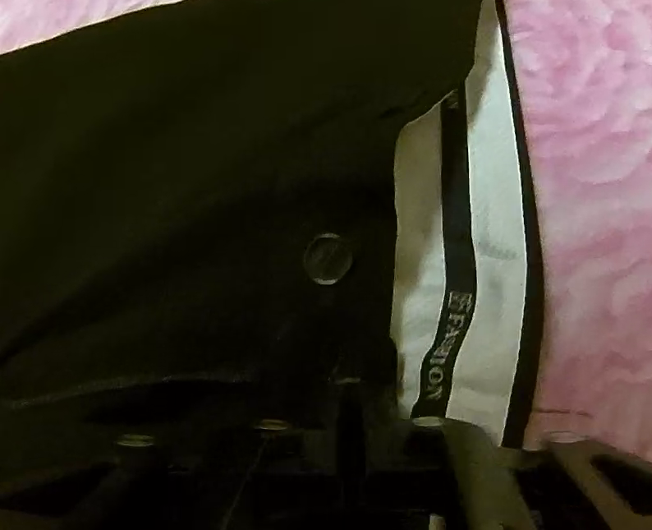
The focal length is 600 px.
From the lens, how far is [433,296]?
0.556ft

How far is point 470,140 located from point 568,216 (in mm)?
43

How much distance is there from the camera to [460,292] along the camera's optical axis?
0.169 meters

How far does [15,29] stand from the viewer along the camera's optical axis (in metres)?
0.390

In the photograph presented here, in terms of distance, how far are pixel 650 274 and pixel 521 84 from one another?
92mm

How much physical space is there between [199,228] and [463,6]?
0.138 m

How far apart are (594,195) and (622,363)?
2.32 inches

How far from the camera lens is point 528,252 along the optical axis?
18.3cm

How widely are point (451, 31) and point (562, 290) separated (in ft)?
0.354

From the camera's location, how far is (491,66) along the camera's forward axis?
218 mm

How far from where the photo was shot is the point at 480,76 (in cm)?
21.3

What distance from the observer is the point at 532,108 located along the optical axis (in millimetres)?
211

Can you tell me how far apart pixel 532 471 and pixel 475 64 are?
6.86 inches

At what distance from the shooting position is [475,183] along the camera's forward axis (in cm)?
19.4

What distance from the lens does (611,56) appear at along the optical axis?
0.691 feet

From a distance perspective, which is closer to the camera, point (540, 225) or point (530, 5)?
point (540, 225)

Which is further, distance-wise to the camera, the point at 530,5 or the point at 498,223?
the point at 530,5

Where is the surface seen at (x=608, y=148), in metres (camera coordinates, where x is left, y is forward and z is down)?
(-0.100, 0.193, -0.041)

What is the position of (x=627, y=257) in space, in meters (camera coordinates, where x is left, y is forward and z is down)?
(-0.096, 0.174, -0.002)

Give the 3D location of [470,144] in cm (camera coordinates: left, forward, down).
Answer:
(-5.0, 19.9, -4.1)
